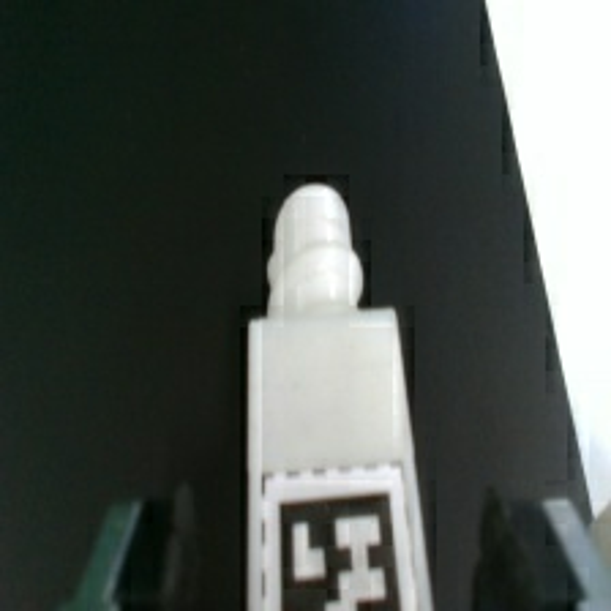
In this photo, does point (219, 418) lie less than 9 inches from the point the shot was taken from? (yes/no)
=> Yes
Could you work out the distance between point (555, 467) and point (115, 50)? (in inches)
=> 6.4 inches
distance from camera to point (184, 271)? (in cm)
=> 12.9 centimeters
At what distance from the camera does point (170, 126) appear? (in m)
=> 0.148 meters
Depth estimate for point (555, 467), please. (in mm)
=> 111 millimeters
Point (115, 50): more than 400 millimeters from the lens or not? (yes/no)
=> No
